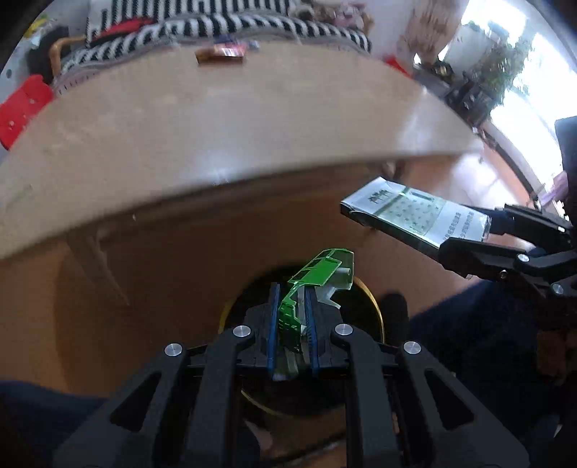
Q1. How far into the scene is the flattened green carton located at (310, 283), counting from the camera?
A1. around 11.6 cm

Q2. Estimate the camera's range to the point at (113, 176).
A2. around 14.1 cm

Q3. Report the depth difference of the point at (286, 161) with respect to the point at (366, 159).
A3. around -3.0 cm

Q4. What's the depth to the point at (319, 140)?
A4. around 20.1 cm

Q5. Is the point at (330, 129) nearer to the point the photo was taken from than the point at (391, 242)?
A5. yes

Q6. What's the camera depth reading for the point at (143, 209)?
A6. around 14.2 cm

